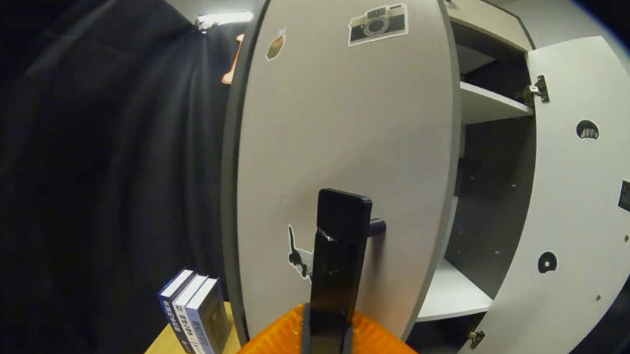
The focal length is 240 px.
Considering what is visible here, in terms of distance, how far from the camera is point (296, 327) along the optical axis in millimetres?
99

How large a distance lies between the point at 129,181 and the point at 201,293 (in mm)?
273

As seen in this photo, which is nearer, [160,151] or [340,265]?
[340,265]

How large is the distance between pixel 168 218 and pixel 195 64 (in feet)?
1.152

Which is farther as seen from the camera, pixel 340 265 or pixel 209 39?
pixel 209 39

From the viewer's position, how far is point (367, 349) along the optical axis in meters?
0.078

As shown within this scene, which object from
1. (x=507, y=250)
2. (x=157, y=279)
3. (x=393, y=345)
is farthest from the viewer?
(x=157, y=279)

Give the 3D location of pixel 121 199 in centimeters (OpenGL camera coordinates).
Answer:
(-33.6, -3.1, -31.0)

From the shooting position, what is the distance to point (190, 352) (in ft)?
0.640

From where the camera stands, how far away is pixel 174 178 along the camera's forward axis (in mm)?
385

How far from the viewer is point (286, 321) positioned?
10.5cm

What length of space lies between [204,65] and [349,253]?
48.2cm

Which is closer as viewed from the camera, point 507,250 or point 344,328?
point 344,328

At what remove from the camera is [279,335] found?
9.1 centimetres

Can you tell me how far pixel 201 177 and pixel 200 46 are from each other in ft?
1.067

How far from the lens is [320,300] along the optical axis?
10.4 centimetres

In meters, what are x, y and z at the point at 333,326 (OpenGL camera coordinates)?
(0.009, -0.087, -0.100)

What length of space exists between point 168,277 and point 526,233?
56.4 cm

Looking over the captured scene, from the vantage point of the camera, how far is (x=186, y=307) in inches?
6.96

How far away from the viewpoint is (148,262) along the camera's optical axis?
338 mm

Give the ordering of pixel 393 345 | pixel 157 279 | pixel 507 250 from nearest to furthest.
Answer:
pixel 393 345
pixel 507 250
pixel 157 279

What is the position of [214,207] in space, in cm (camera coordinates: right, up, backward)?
(-18.1, -5.7, -39.7)

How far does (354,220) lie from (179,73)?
1.576 ft
